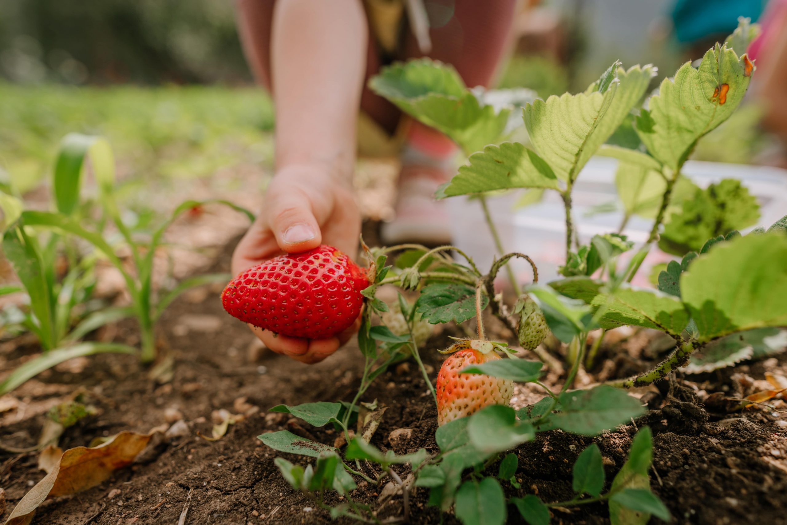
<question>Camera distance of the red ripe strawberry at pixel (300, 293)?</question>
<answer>~19.5 centimeters.</answer>
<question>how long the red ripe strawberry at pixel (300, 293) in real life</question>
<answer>~5.2 centimeters.</answer>
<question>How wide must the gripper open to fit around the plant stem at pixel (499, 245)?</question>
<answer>~0.3 centimeters.</answer>
